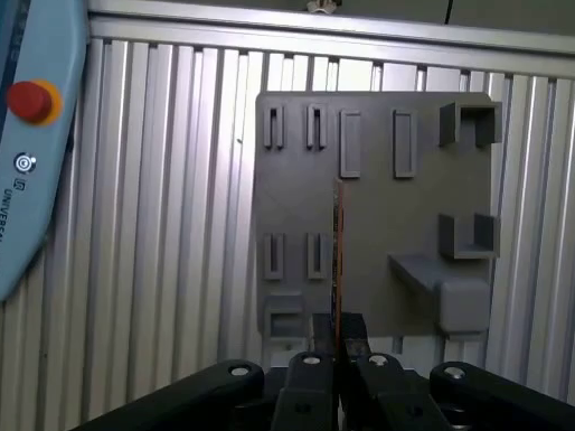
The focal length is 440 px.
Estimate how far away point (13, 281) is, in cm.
36.0
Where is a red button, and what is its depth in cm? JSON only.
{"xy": [27, 99], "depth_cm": 33.1}
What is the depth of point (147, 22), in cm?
38.8
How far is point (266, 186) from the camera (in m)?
0.382
